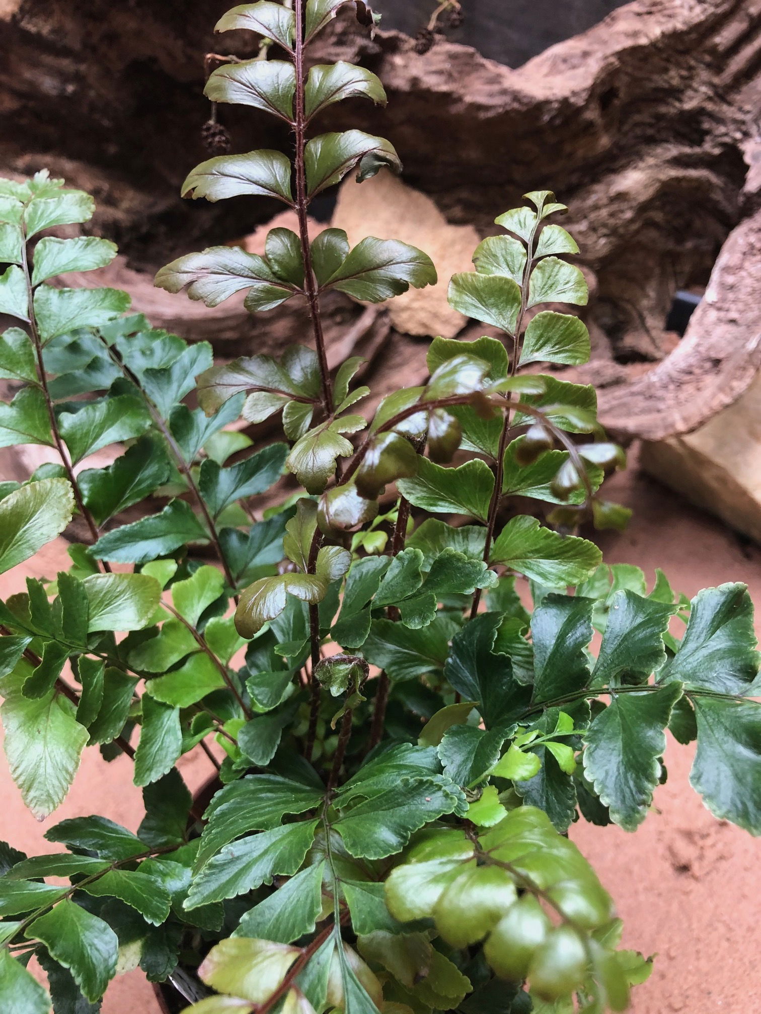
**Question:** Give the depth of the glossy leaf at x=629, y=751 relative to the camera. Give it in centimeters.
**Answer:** 21.1

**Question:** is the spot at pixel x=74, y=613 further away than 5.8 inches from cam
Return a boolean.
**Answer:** true

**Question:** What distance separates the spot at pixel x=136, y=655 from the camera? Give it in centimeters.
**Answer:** 27.4

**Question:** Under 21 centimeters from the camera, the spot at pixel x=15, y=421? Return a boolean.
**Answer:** false

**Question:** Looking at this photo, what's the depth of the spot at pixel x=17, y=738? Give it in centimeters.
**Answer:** 22.9

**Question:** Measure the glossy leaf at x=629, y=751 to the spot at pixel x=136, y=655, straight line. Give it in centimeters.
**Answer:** 15.6

